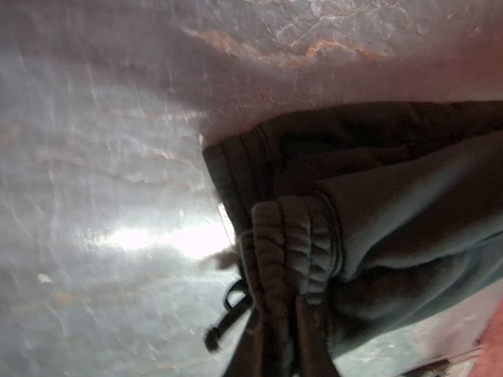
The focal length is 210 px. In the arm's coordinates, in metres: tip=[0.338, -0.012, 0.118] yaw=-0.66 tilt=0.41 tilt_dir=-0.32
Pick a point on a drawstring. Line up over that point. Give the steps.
Drawstring: at (229, 313)
Where the gripper would land: (236, 218)
Gap right in the picture ~ -0.013 m
Gap up in the picture ~ -0.080 m
Picture right, in the arm's axes = (cos(yaw), sin(yaw)) = (cos(-0.66), sin(-0.66)) = (0.790, -0.613)
Picture up, in the arm's axes = (-sin(yaw), cos(yaw)) = (0.613, 0.790)
Move = gap right * picture right + gap up * picture up = -0.013 * (0.790, -0.613) + (-0.080) * (0.613, 0.790) = (-0.059, -0.055) m
New position = tip + move = (0.338, -0.012) + (-0.059, -0.055) = (0.279, -0.067) m
Length of the move = sqrt((-0.059)**2 + (-0.055)**2) = 0.081 m
Lined up before the move (within 0.02 m)? 0.081 >= 0.02, so no
